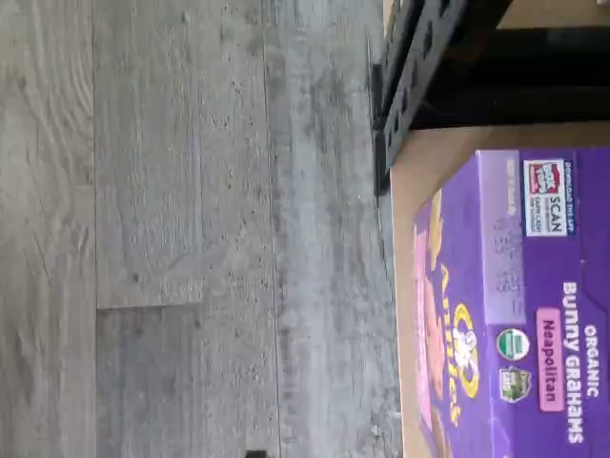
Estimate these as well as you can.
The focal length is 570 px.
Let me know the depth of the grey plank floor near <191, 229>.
465 mm
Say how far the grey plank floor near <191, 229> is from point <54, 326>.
132 mm
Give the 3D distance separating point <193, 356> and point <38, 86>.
258 mm
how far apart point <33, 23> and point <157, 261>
230 mm
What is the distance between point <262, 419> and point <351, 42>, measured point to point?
315 mm
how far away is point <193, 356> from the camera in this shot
455 mm
